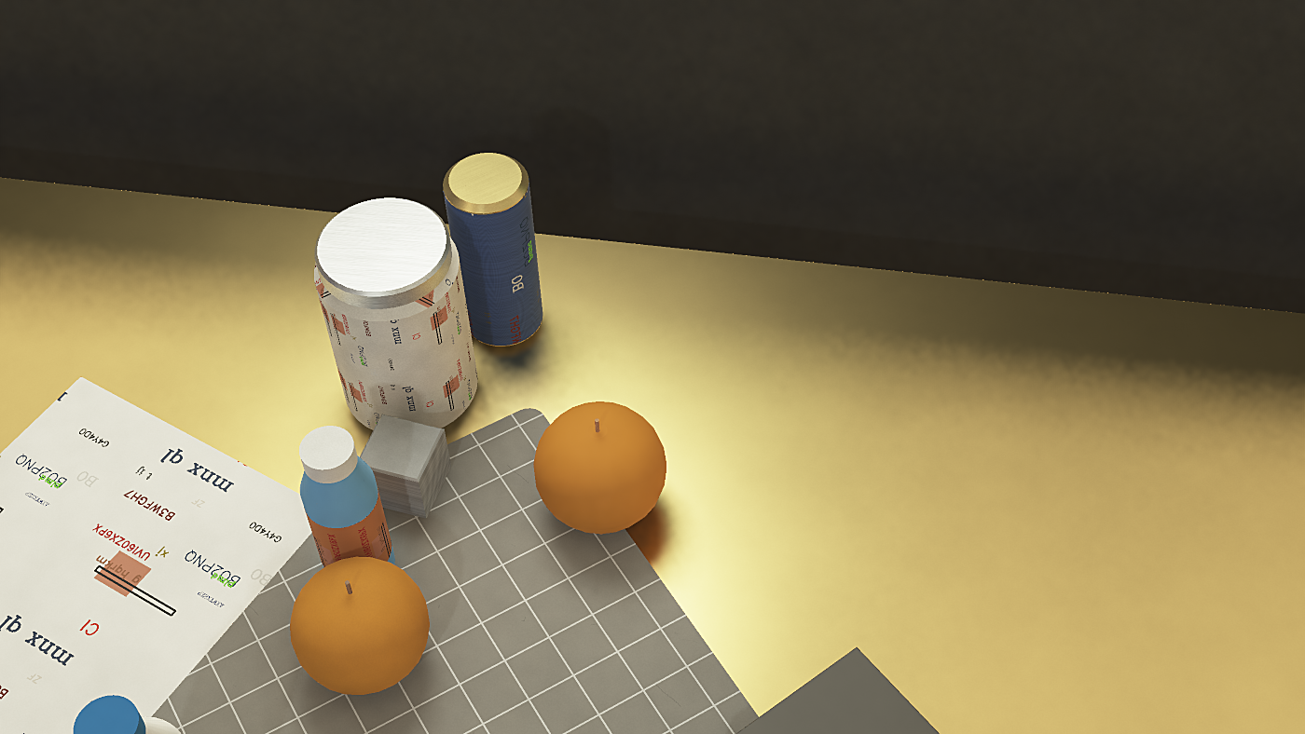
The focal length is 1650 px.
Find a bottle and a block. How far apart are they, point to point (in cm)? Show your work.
Bottle: at (342, 498), depth ~ 91.5 cm
Block: at (407, 464), depth ~ 99.2 cm
Offset across the image ~ 2.9 cm
Depth offset = 99.2 - 91.5 = 7.7 cm
Total distance = sqrt(offset across the image**2 + depth offset**2) = sqrt(2.9**2 + 7.7**2) = 8.2 cm
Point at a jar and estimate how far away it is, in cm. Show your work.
Pixel: (396, 313)
Edge pixels: (375, 200), (410, 420)
Apparent span = sqrt((410 - 375)**2 + (420 - 200)**2) = 223 px
Actual span ~ 14.0 cm
Distance = focal length * actual span / apparent span = 1650 * 14.0 / 223 = 103.6 cm
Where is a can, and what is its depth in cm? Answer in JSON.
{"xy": [495, 247], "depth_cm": 102.4}
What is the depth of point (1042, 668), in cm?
94.5
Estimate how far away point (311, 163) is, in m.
1.298
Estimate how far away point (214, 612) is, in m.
0.977
